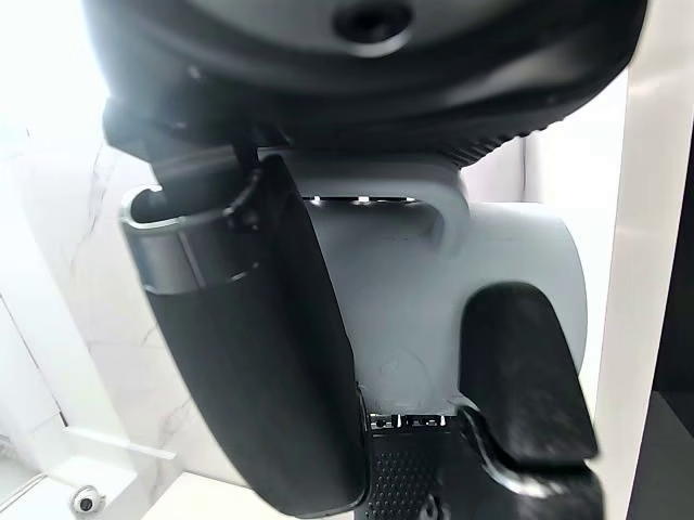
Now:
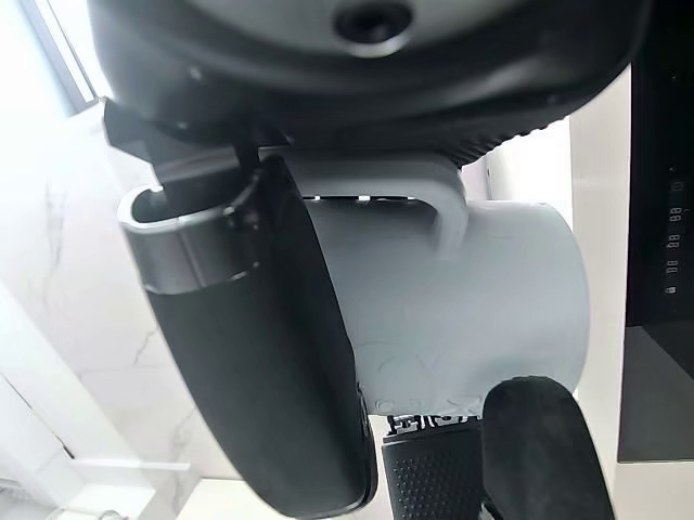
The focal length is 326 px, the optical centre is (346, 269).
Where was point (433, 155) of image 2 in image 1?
on the gripper
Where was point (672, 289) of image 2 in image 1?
out of view
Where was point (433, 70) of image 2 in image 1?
on the gripper
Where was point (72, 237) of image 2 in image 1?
[109, 211]
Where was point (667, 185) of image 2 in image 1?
out of view
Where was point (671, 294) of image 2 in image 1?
out of view
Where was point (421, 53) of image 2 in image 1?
on the gripper
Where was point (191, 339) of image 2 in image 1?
on the gripper
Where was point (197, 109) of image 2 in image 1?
on the gripper
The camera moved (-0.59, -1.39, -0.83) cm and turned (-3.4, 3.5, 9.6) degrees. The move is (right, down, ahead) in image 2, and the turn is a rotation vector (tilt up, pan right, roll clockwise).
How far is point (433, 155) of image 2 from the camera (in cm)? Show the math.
In image 1: it moves with the camera, so can't triangulate
Estimated depth ≈ 6.9 cm
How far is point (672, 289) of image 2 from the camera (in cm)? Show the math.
In image 1: out of view, so can't triangulate
Estimated depth ≈ 30.6 cm
